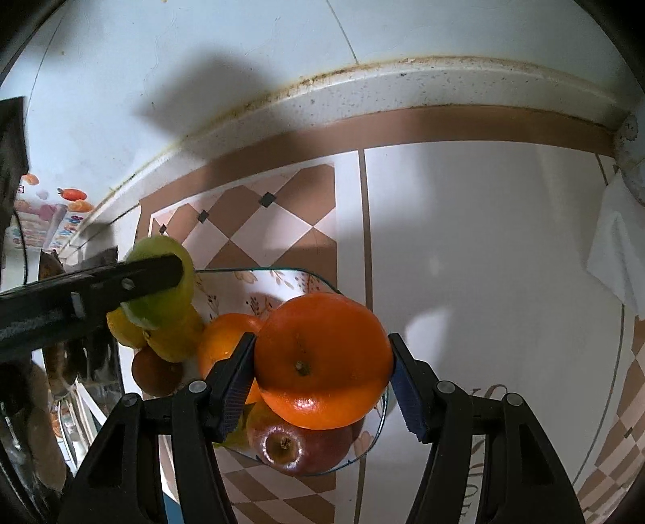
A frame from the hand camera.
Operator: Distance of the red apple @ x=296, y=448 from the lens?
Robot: Looks like 10.6 cm.
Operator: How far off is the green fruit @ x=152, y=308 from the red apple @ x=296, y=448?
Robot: Roughly 11.3 cm in a straight line.
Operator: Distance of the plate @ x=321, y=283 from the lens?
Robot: Roughly 15.0 cm.
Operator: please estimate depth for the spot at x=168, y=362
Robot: Roughly 19.8 cm.
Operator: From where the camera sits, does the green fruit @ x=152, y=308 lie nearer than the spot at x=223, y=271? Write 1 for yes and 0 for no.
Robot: 1
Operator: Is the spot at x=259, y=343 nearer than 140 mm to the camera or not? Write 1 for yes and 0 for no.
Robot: 1
